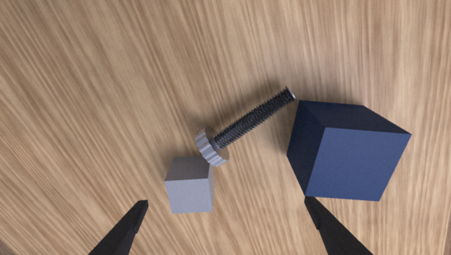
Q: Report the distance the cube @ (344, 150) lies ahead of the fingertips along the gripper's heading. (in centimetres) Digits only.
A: 3.3
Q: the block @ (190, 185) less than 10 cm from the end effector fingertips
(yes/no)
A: Yes
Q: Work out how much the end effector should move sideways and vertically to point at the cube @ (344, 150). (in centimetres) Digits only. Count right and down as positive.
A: (+8.5, -1.6)
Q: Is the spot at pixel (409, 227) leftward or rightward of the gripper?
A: right
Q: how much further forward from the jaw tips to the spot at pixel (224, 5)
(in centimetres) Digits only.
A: 9.4
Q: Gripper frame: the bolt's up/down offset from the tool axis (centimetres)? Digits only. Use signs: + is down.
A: -1.2
